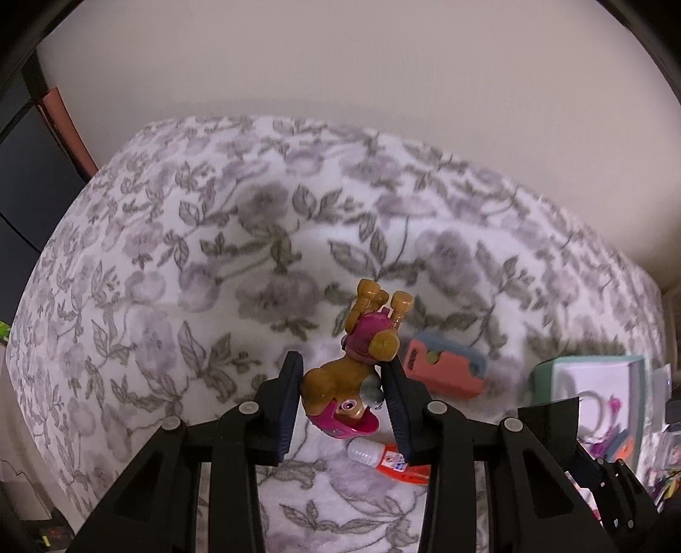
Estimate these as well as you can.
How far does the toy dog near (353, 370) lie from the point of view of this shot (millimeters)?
Approximately 103 mm.
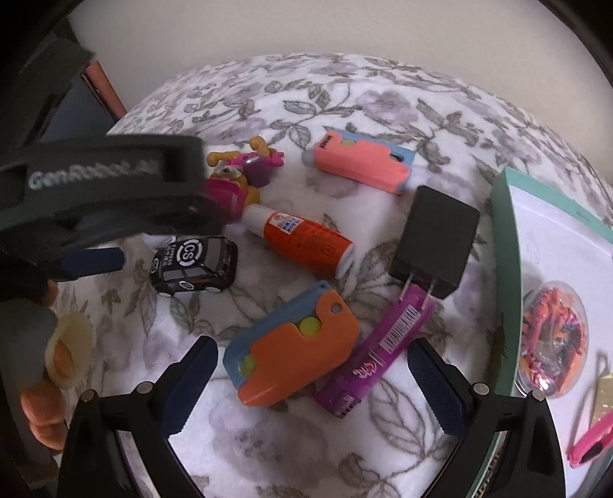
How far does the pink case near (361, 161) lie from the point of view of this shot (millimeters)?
Approximately 145 mm.
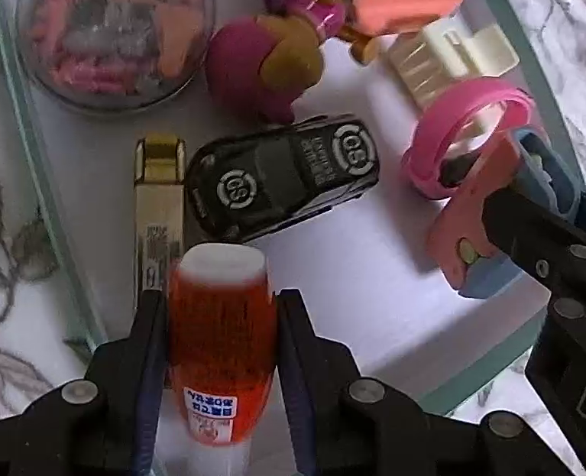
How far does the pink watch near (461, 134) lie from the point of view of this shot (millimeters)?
Approximately 185 mm.
